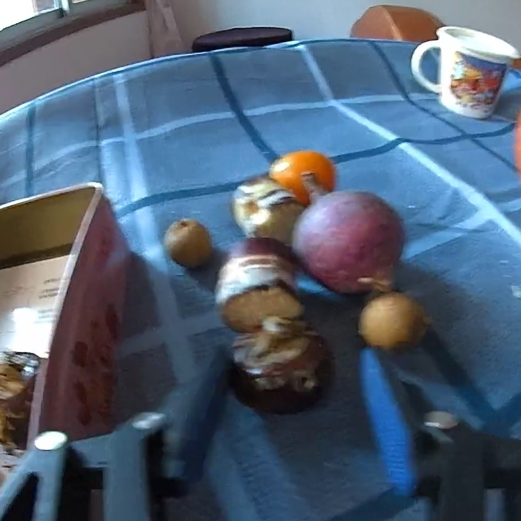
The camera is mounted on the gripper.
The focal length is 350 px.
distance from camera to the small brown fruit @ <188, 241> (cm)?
Roughly 16.5 centimetres.
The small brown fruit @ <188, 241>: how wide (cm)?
I'd say 2.7 centimetres.
